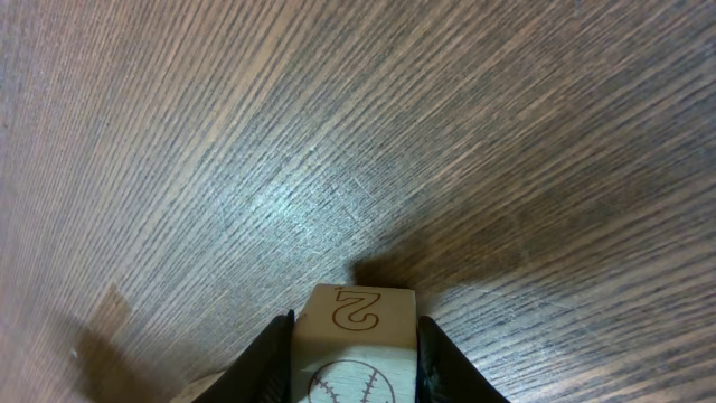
### So how far away from us is the surface at column 525, row 331 in this picture? Use centimeters. Return JSON.
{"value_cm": 9.9}

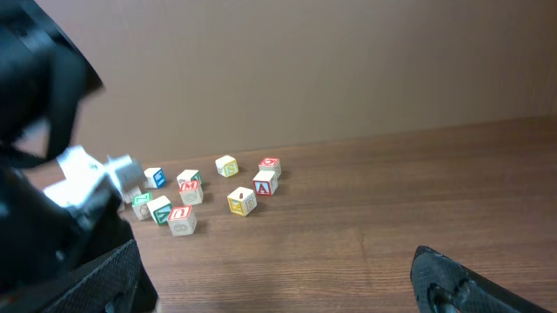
### So how far away from us is the surface at column 95, row 249 in this picture? Use centimeters. Return JSON.
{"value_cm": 16.8}

